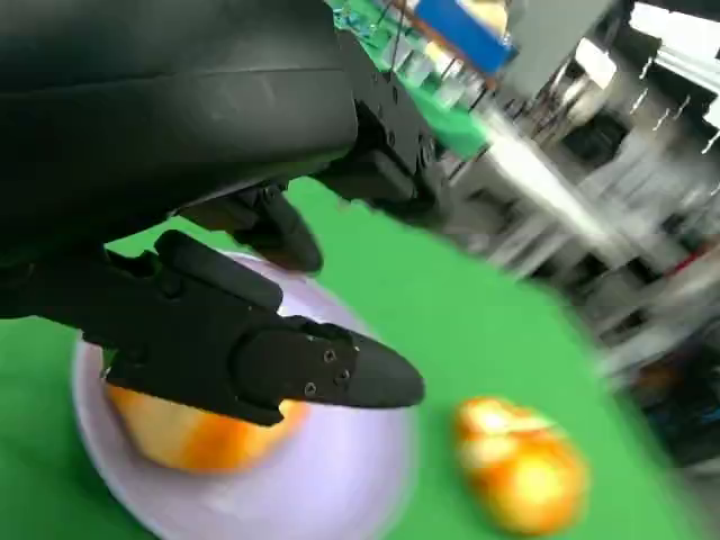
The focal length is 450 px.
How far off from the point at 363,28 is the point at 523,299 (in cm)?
68.8

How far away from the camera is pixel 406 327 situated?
43.2cm

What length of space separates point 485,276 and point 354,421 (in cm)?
42.3

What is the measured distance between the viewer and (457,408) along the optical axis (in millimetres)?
389

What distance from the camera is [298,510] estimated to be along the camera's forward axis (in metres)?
0.234

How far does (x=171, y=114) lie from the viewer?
5.9cm

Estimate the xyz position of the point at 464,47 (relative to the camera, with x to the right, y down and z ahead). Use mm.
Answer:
(212, -486, 952)

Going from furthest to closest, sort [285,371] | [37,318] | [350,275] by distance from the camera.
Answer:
[350,275], [37,318], [285,371]

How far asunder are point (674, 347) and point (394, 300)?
2.595 m

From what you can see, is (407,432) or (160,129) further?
(407,432)

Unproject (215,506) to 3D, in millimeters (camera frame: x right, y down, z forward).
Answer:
(-72, 113, 210)

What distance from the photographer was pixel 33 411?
19.5 cm

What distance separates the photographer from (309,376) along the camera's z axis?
11.2 centimetres

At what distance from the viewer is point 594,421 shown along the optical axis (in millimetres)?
539

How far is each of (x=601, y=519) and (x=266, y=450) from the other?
0.339m

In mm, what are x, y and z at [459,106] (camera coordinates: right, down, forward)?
(214, -380, 1013)

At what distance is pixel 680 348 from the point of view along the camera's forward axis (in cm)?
238.6

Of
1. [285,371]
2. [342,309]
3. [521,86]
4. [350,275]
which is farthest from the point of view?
[521,86]

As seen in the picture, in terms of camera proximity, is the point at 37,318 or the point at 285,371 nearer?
the point at 285,371

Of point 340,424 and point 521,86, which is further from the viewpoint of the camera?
point 521,86

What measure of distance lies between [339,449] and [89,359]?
152 mm

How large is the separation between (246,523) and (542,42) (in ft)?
4.922

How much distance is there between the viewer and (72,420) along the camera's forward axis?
20.2cm
